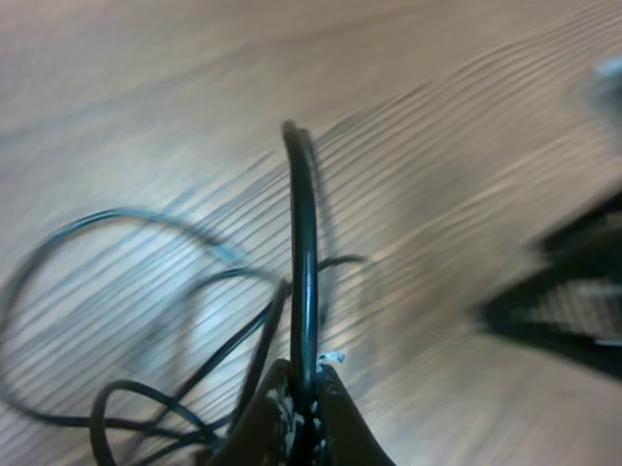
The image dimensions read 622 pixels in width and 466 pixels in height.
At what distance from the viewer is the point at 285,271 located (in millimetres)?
331

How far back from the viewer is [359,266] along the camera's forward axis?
0.353 m

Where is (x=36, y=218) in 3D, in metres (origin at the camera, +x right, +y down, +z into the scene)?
(-0.187, -0.010, 0.284)

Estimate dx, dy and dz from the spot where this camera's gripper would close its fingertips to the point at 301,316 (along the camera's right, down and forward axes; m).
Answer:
(-0.001, -0.015, 0.001)

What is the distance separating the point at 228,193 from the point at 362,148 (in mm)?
132

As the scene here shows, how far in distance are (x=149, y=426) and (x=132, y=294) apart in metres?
0.087

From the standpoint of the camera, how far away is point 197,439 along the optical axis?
0.278 meters

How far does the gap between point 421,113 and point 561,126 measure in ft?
0.628

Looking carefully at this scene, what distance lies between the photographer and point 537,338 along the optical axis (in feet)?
0.636

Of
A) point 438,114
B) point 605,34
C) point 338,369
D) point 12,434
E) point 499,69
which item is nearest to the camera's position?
point 12,434

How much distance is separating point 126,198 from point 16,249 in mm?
76

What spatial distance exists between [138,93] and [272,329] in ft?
0.698

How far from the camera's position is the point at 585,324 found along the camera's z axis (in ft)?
0.577

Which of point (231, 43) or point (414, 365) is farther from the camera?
point (231, 43)

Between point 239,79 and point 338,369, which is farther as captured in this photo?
point 239,79

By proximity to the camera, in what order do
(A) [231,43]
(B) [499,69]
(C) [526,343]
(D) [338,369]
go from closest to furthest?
(C) [526,343] < (D) [338,369] < (A) [231,43] < (B) [499,69]

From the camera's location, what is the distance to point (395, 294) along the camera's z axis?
1.169 feet

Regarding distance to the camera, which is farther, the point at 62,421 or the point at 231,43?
the point at 231,43

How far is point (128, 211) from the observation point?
0.304 metres

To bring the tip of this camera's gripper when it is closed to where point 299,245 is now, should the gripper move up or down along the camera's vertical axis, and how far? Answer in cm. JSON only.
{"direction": "up", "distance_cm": 3.1}

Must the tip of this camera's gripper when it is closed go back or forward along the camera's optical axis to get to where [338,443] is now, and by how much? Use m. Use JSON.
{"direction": "back", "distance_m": 0.036}

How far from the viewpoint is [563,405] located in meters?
0.381

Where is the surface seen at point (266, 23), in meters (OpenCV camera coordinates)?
(-0.042, -0.194, 0.389)

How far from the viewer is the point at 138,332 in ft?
0.935

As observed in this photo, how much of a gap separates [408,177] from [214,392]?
24.9 cm

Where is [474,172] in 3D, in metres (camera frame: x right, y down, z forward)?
(0.164, -0.060, 0.422)

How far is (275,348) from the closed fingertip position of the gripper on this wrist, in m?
0.224
